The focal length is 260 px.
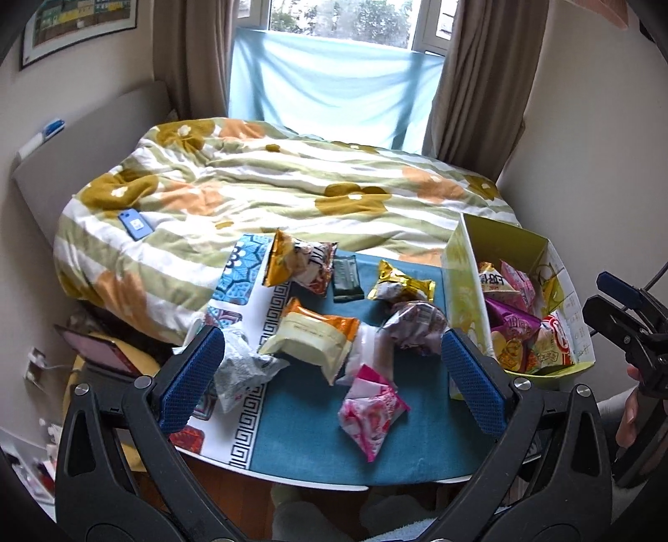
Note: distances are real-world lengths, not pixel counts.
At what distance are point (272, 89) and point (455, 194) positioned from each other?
1.174 m

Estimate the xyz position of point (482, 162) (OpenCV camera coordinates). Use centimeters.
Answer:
(91.4, -57.0, 132.4)

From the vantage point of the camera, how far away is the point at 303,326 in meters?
0.324

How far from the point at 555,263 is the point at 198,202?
1055mm

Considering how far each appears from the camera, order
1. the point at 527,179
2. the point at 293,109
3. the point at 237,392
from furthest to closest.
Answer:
the point at 293,109, the point at 527,179, the point at 237,392

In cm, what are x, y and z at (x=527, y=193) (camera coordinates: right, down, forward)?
(102.3, -32.7, 105.5)

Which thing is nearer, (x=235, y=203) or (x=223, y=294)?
(x=223, y=294)

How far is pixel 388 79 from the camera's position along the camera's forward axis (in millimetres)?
1184

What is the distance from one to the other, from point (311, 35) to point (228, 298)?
1442mm

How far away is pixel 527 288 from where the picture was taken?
1.228 feet

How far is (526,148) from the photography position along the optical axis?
1.037m

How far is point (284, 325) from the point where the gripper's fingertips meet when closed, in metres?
0.220

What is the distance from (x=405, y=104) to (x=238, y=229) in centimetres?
120.5

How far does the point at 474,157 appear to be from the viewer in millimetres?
1338

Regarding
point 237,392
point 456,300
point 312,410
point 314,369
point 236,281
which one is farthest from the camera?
point 236,281

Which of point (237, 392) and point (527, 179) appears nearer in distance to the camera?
point (237, 392)

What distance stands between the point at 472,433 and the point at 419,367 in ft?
0.475

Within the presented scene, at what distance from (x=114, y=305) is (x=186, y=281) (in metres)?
0.298

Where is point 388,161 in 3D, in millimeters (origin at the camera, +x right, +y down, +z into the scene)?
(247, -425, 1096)

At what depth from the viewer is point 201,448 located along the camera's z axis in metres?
0.222

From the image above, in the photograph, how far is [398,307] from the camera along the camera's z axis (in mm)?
381

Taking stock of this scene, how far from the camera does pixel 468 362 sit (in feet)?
0.274

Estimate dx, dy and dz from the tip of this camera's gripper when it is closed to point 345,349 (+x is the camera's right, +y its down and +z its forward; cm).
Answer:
(1.6, 9.2, 20.2)

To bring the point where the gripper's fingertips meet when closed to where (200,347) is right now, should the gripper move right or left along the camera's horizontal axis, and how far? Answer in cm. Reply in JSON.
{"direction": "left", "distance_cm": 5.2}

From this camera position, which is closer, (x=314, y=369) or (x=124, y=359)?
(x=314, y=369)

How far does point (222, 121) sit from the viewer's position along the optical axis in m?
1.075

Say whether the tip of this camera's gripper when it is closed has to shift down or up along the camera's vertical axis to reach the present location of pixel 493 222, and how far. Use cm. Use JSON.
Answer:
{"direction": "up", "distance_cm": 9.7}
